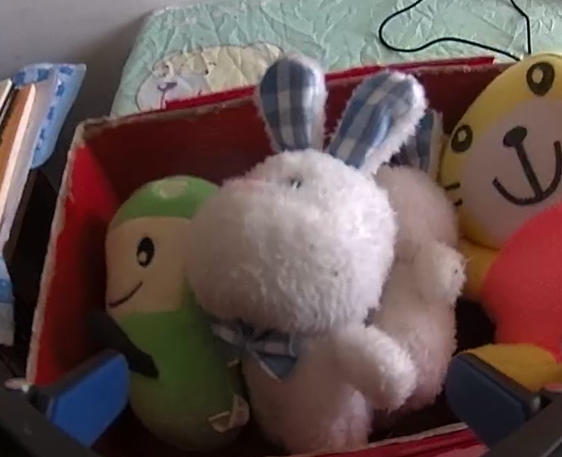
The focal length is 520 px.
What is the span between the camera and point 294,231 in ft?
0.552

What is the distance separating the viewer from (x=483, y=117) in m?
0.240

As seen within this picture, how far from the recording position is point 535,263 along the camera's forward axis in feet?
0.674

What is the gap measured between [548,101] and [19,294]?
431 millimetres

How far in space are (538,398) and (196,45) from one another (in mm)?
549

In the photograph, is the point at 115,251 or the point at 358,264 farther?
the point at 115,251

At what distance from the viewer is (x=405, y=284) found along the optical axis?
0.647 ft

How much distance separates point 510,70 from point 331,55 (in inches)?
11.87

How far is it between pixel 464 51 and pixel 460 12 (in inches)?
3.56

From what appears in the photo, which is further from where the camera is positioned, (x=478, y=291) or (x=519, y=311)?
(x=478, y=291)

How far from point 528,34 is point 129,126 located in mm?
455

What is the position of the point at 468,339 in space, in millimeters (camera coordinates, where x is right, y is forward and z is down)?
(90, 235, 53)

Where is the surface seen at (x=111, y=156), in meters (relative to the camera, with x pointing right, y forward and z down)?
(-0.096, 0.282, -0.041)

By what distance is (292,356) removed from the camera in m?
0.184

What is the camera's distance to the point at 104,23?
64.6cm

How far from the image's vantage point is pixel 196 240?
175 millimetres

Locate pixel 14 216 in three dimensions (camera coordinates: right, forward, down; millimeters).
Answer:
(-251, 442, -11)

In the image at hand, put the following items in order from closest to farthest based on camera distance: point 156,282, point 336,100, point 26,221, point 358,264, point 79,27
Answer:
point 358,264 < point 156,282 < point 336,100 < point 26,221 < point 79,27

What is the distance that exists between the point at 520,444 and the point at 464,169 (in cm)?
18.8

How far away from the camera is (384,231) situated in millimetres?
184

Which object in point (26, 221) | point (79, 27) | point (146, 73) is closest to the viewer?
point (26, 221)

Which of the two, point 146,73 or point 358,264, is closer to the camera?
point 358,264

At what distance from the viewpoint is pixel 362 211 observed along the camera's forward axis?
0.179m
